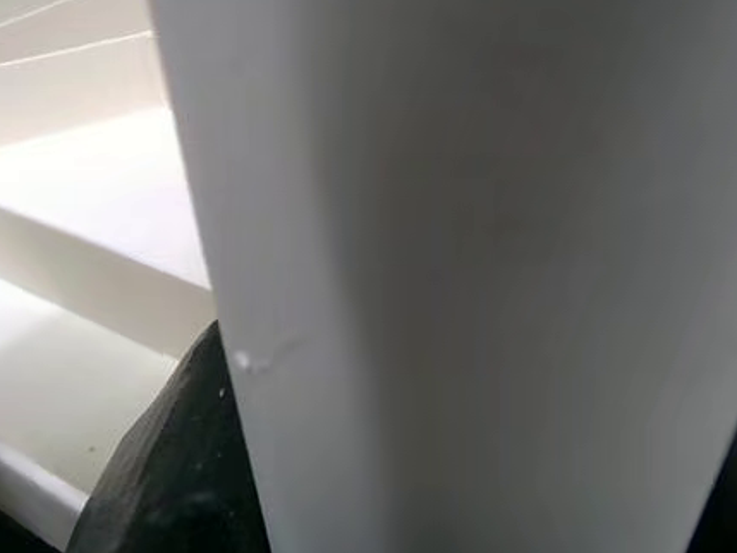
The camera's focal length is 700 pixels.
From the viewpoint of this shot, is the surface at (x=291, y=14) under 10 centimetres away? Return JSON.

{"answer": true}

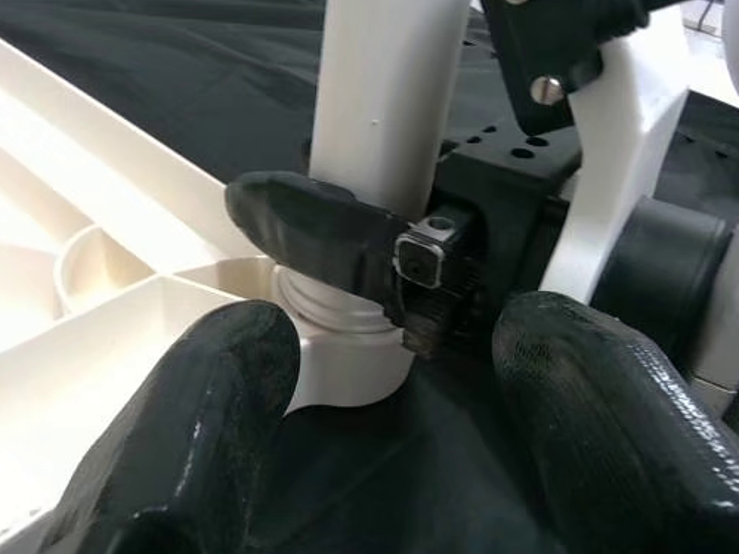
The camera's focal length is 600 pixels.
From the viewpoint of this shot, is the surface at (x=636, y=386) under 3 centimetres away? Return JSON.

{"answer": false}

